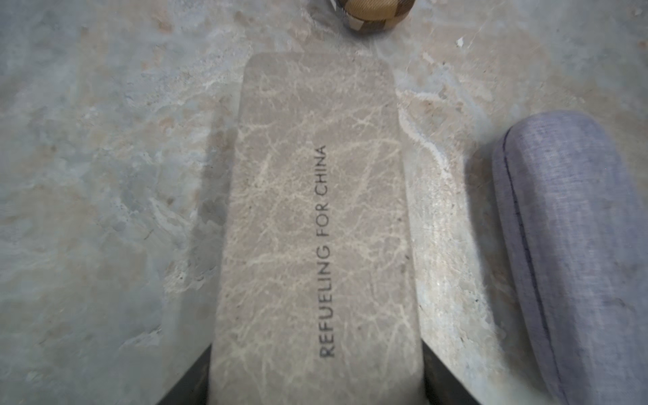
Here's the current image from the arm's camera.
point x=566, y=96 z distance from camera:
169 millimeters
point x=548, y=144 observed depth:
125 millimeters
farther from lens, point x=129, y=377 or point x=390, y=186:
point x=129, y=377
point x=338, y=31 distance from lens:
178 millimeters
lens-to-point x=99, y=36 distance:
177 millimeters
